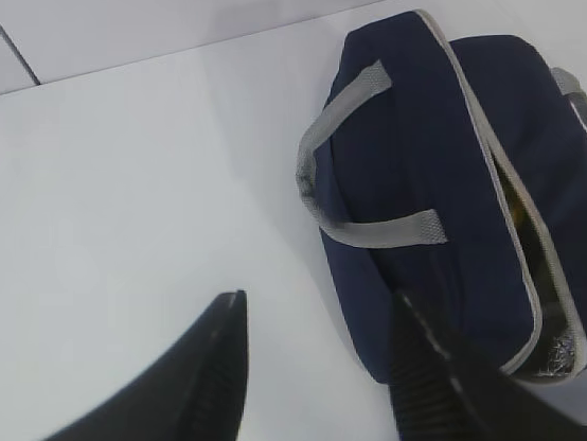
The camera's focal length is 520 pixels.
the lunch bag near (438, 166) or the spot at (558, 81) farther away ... spot at (558, 81)
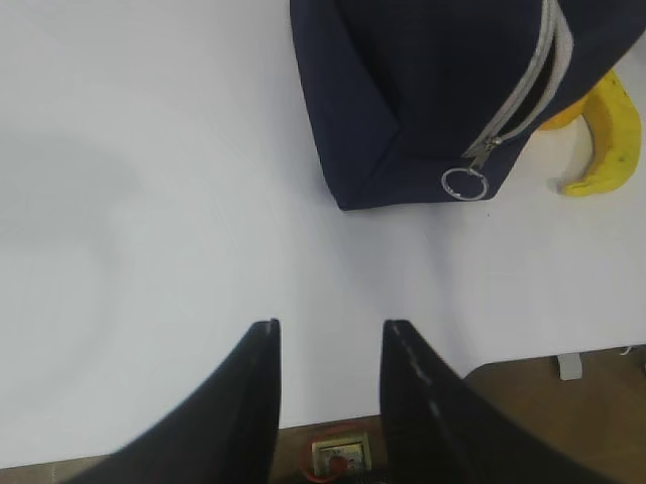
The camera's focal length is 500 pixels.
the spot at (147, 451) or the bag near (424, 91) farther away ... bag near (424, 91)
